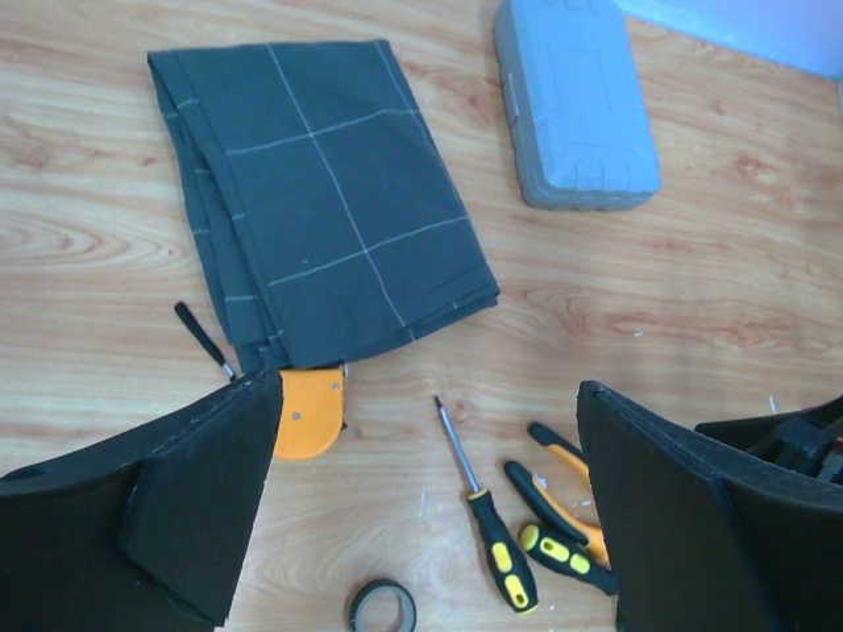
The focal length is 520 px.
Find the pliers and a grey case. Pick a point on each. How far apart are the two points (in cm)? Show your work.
Pliers: pixel (567, 545), depth ~ 35.8 cm
Grey case: pixel (586, 154), depth ~ 41.6 cm
Gap in the image plane ~ 29.4 cm
Depth gap = 41.6 - 35.8 = 5.8 cm
Total distance = sqrt(gap in the image plane**2 + depth gap**2) = sqrt(29.4**2 + 5.8**2) = 30.0 cm
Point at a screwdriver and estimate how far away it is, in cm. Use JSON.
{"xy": [507, 562], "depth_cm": 34.3}
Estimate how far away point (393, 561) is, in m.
0.344
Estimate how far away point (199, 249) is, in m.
0.343
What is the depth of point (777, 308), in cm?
50.4
